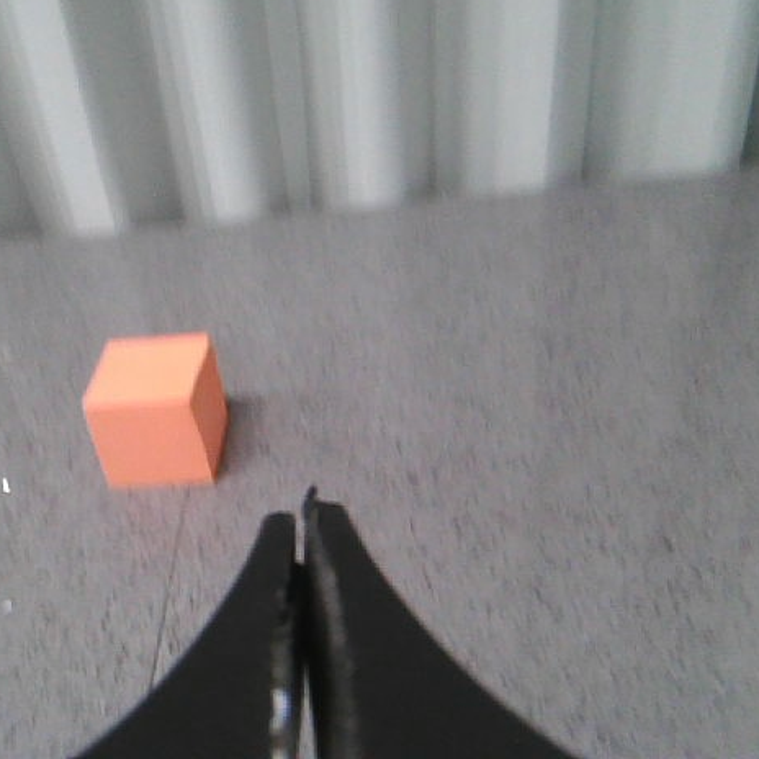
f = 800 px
**Question:** left/right distance from the fingertips to the orange cube at pixel <156, 406>
**Answer:** 76 mm left

**Question:** Ignoring left-right and up-down, how far ahead of the fingers along the gripper's axis is the orange cube at pixel <156, 406>?
**Answer:** 286 mm

